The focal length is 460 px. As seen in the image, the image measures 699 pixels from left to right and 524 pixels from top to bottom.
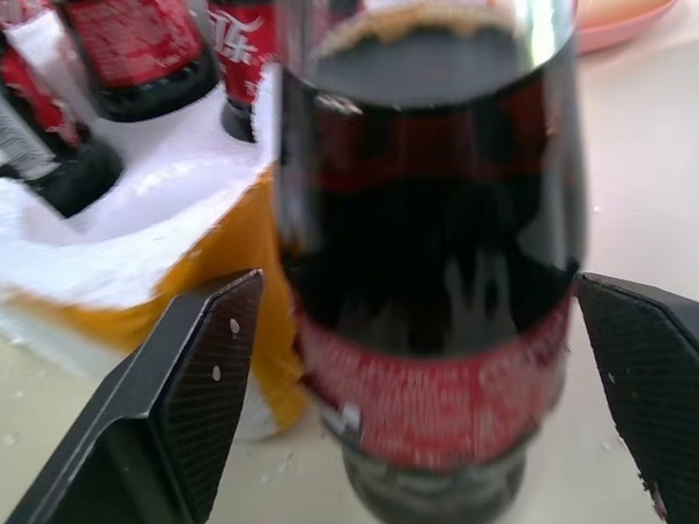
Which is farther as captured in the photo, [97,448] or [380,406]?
[380,406]

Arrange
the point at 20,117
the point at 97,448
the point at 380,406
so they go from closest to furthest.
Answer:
the point at 97,448 → the point at 380,406 → the point at 20,117

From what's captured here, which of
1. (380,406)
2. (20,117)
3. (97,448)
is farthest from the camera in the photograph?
(20,117)

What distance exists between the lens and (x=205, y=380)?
68 mm

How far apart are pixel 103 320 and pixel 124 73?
0.134 metres

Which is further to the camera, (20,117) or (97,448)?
(20,117)

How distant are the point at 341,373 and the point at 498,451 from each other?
0.033m

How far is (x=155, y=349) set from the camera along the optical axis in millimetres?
65

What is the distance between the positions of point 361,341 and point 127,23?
0.168 m

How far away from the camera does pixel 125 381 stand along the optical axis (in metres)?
0.060

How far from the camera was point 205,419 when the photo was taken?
6.8 centimetres

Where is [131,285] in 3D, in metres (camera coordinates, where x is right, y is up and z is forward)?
(-0.042, -0.005, 0.088)

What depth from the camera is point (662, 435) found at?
70 mm

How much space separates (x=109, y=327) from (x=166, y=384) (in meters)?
0.036

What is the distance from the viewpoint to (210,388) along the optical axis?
0.230 feet

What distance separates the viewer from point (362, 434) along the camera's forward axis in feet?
0.265

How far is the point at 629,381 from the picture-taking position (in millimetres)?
78

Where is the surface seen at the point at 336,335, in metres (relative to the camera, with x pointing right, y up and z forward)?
(-0.002, -0.012, 0.075)

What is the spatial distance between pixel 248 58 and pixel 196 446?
126 millimetres

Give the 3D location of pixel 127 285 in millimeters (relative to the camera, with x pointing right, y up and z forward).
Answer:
(-43, -5, 88)

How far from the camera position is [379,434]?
0.079 meters

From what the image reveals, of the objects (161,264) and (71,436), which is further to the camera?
(161,264)

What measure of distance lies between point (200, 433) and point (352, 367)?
2.5 centimetres
